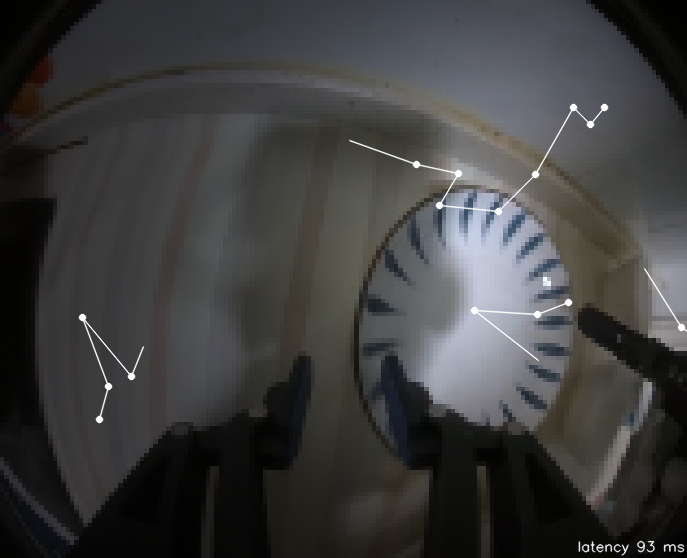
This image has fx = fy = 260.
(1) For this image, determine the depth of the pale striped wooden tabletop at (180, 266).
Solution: It's roughly 13 centimetres from the lens.
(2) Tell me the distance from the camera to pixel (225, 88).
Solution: It's 12 centimetres away.
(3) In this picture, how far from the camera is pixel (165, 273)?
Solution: It's roughly 13 centimetres from the lens.
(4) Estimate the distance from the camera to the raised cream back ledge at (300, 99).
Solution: The depth is 14 centimetres.
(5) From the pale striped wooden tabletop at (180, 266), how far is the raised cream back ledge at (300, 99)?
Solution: Just about 13 centimetres.
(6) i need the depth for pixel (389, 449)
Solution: Maybe 14 centimetres.
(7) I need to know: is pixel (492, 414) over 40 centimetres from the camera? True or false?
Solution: false
